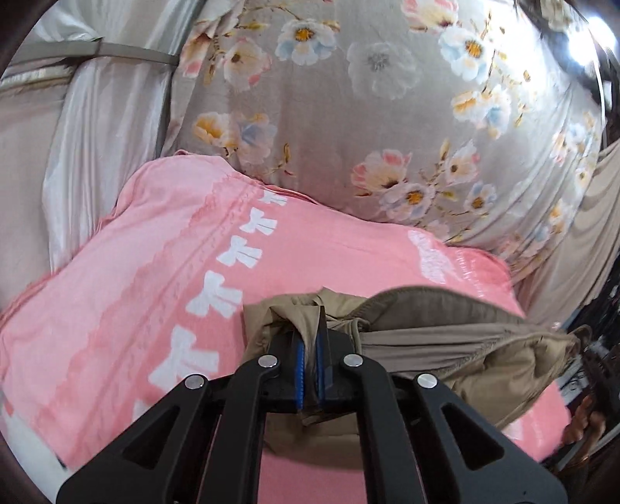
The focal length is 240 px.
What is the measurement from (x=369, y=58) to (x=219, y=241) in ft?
2.112

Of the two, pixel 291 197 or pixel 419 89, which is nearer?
pixel 419 89

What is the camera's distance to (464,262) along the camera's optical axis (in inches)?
34.81

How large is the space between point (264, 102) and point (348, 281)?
1.892ft

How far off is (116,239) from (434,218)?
1070 millimetres

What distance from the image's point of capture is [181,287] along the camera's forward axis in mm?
406

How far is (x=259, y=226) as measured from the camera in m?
0.661

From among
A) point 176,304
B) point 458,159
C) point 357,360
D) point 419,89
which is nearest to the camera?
point 357,360

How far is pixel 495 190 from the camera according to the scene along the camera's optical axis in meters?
0.731

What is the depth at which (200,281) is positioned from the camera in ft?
1.431

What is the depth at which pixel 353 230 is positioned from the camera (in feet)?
2.531

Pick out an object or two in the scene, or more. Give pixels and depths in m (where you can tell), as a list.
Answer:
- pink blanket (136, 279): 0.376 m
- tan padded jacket (484, 357)
- grey floral sheet (368, 116): 0.602 m

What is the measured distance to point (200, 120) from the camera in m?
0.640

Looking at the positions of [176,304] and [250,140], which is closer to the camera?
[176,304]

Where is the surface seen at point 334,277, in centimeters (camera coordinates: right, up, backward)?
(6.0, -6.2, -58.1)

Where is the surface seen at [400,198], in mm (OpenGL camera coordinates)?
(328, 192, -806)

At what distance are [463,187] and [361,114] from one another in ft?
1.612

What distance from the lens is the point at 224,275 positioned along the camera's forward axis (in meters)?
0.471
